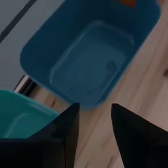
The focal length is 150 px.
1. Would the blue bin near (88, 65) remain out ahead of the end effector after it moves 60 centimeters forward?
no
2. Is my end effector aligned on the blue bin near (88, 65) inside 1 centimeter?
no
